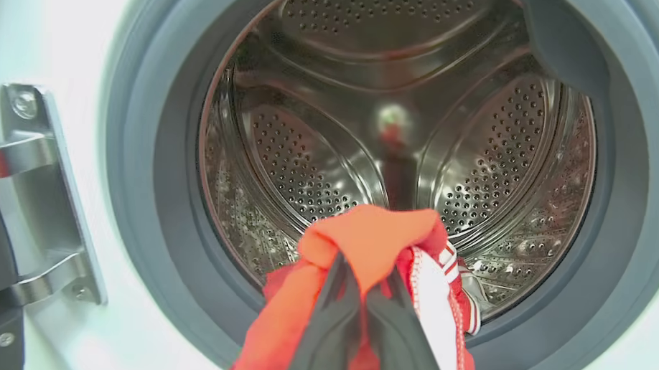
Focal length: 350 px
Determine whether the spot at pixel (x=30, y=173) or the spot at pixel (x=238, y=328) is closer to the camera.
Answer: the spot at pixel (x=30, y=173)
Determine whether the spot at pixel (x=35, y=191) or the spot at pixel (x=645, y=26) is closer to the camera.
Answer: the spot at pixel (x=645, y=26)
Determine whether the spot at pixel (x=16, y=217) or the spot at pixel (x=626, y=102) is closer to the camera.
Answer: the spot at pixel (x=626, y=102)
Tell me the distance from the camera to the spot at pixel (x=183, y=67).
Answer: 6.9 in
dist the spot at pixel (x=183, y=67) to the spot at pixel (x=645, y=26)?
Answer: 8.2 in
